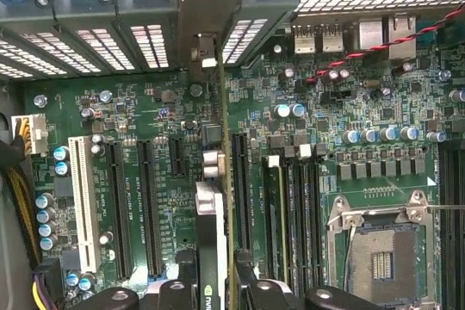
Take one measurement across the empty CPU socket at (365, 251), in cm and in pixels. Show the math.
Physical size ~ 7.7 cm
Endpoints: (328, 254), (433, 247)
Size in pixels = sqrt((433 - 328)**2 + (254 - 247)**2) = 105 px
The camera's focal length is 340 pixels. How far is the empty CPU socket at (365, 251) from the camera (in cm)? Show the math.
Distance from the camera = focal length * physical size / size in pixels = 340 * 7.7 / 105 = 24.9 cm
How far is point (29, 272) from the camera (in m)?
0.221
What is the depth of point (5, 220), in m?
0.197
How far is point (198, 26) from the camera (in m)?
0.131
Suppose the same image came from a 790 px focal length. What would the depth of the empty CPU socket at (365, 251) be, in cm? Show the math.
Distance from the camera = focal length * physical size / size in pixels = 790 * 7.7 / 105 = 57.9 cm
